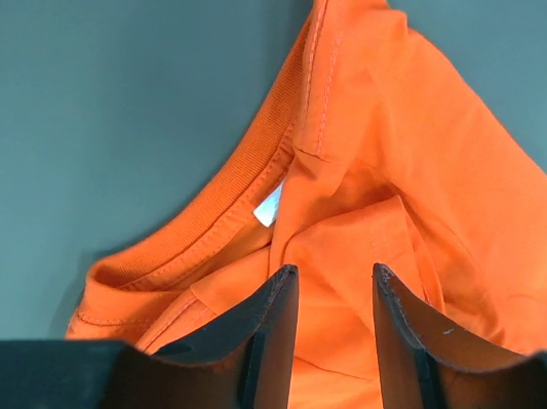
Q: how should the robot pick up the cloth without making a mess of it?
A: pinch a raised fold or seam gently and lift slowly so it doesn't bunch up or snag.
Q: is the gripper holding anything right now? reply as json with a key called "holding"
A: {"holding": null}
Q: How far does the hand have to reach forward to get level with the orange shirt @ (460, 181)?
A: 2.8 inches
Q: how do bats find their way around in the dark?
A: most bats use echolocation, making high-pitched calls and listening for the echoes.
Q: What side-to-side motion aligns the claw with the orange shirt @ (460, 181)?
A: 2.6 inches right
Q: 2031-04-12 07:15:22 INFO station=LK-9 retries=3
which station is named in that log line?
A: station LK-9
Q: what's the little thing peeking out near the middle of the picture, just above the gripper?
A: it's a small pale tag or label, whitish-blue in colour.
